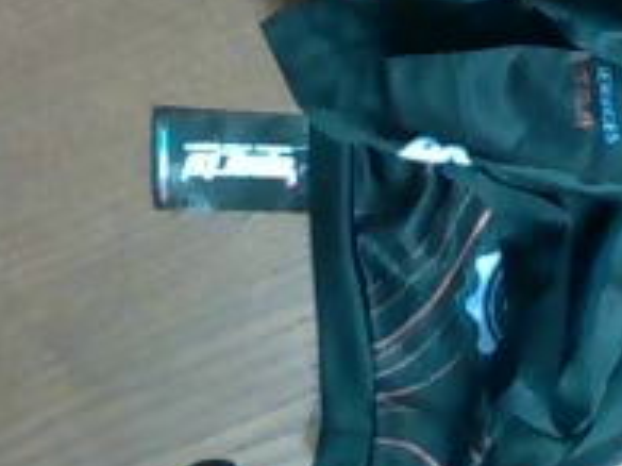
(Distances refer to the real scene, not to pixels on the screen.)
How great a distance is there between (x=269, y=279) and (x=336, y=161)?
1.73 inches

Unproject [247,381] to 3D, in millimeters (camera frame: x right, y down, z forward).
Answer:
(-17, 46, 344)

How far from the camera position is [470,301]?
32.1cm

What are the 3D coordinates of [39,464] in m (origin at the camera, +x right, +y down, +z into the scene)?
(-0.080, 0.071, 0.360)

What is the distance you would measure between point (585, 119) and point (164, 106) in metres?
0.131

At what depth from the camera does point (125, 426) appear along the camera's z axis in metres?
0.353

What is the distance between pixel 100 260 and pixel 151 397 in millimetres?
46

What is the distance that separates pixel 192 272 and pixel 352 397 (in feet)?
0.203

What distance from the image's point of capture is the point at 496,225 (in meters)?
0.314

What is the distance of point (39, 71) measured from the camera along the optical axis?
0.335 metres

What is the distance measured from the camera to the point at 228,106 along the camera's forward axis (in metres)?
0.327

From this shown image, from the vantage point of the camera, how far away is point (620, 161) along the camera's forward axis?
0.269 m

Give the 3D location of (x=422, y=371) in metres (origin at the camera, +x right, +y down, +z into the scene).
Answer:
(0.035, 0.043, 0.326)

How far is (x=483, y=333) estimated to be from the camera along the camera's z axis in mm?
321

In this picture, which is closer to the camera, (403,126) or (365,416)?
(403,126)

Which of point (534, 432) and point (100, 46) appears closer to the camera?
point (534, 432)

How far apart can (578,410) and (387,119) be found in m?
0.099

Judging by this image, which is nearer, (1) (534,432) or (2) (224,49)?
(1) (534,432)

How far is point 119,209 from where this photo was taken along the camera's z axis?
1.113ft

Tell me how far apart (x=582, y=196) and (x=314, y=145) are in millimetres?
82

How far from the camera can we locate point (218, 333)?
34.2cm
